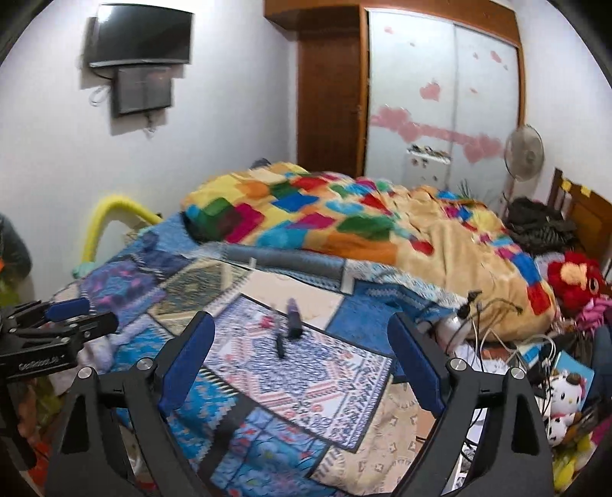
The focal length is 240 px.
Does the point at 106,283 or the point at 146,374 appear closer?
the point at 146,374

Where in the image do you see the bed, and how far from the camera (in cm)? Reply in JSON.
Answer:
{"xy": [356, 275], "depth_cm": 50.7}

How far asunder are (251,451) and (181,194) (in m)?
1.567

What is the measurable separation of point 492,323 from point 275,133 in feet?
8.397

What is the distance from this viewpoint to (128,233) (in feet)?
3.595

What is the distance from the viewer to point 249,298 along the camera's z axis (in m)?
0.453

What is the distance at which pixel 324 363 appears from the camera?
33.2 centimetres

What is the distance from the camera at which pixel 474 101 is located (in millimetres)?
1231

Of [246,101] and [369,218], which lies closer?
[369,218]

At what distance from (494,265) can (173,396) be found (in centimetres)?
73.7

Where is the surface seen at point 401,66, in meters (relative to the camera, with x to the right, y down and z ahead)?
(0.843, -1.526, 1.342)

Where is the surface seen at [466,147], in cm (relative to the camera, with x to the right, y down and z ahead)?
(141.6, -88.8, 147.0)

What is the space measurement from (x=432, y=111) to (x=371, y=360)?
1.997m

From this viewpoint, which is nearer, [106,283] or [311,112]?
[106,283]

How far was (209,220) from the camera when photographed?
0.749 meters

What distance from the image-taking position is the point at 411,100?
147.5cm

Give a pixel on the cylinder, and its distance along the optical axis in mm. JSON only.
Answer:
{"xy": [293, 319], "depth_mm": 380}

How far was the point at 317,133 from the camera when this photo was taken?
2.538 m

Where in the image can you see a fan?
(524, 153)

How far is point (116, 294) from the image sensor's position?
0.397 meters
